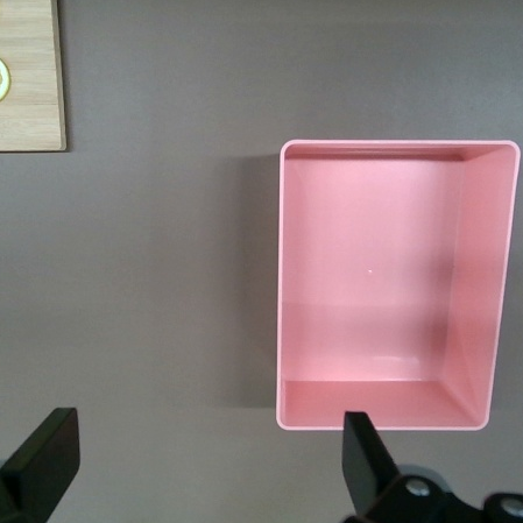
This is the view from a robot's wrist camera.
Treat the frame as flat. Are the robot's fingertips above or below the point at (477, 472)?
Above.
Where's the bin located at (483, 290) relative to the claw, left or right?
Right.
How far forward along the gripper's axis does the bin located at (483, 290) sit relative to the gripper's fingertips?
Approximately 336 millimetres.
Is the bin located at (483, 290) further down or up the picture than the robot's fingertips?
Up.
